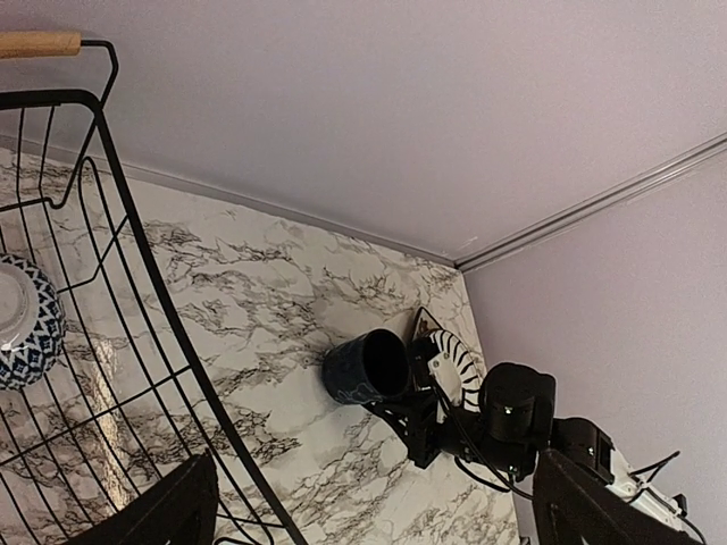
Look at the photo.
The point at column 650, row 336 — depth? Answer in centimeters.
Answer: 65.1 cm
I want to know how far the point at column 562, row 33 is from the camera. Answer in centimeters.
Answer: 32.6 cm
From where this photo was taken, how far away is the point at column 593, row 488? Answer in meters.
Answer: 0.067 m
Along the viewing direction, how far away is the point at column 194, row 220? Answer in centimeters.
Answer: 43.8 cm
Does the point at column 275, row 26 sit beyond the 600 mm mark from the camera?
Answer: no
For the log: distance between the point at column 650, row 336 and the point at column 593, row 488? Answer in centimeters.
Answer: 79.6 cm
